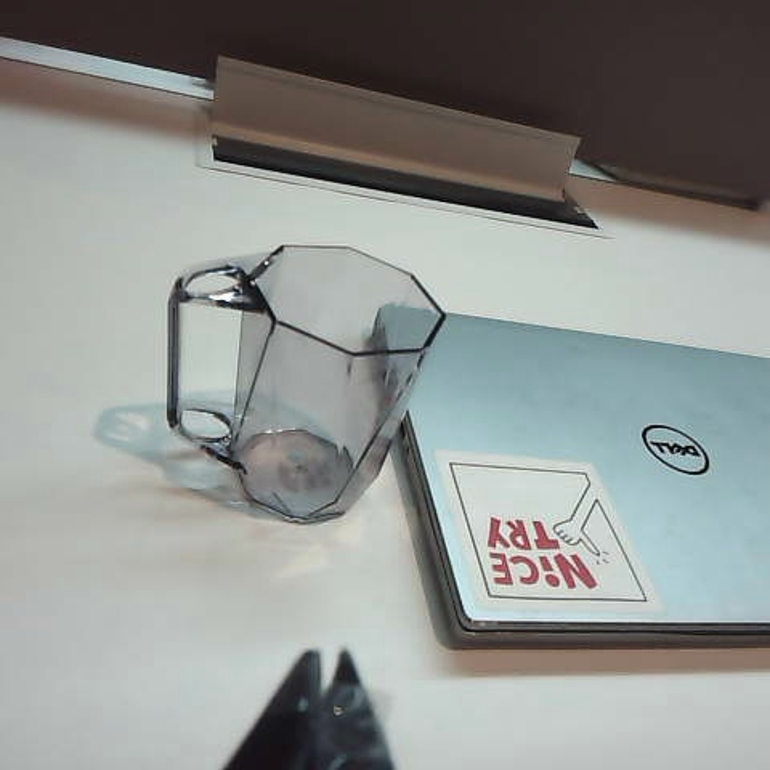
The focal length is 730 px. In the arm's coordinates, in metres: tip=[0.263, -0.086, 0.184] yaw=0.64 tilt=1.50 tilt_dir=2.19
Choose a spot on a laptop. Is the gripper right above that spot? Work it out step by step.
Laptop: pixel (674, 483)
Spot straight below the gripper: below the picture
Error right in the picture ≈ 0.192 m
Error up in the picture ≈ 0.242 m
Picture right, in the arm's axes = (cos(yaw), sin(yaw)) = (cos(0.64), sin(0.64)) = (0.802, 0.597)
Picture up, in the arm's axes = (-sin(yaw), cos(yaw)) = (-0.597, 0.802)
Move = error right * picture right + error up * picture up = 0.192 * (0.802, 0.597) + 0.242 * (-0.597, 0.802) = (0.010, 0.309) m
New position = tip + move = (0.263, -0.086) + (0.010, 0.309) = (0.273, 0.223) m
Distance to move = sqrt(0.010^2 + 0.309^2) = 0.309 m
Lined up (within 0.02 m)? 0.309 >= 0.02, so no
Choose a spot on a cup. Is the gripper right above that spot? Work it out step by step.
Cup: pixel (313, 387)
Spot straight below the gripper: below the picture
Error right in the picture ≈ -0.008 m
Error up in the picture ≈ 0.169 m
Picture right, in the arm's axes = (cos(yaw), sin(yaw)) = (cos(0.64), sin(0.64)) = (0.802, 0.597)
Picture up, in the arm's axes = (-sin(yaw), cos(yaw)) = (-0.597, 0.802)
Move = error right * picture right + error up * picture up = -0.008 * (0.802, 0.597) + 0.169 * (-0.597, 0.802) = (-0.107, 0.131) m
New position = tip + move = (0.263, -0.086) + (-0.107, 0.131) = (0.156, 0.045) m
Distance to move = sqrt((-0.107)^2 + 0.131^2) = 0.169 m
Lined up (within 0.02 m)? 0.169 >= 0.02, so no
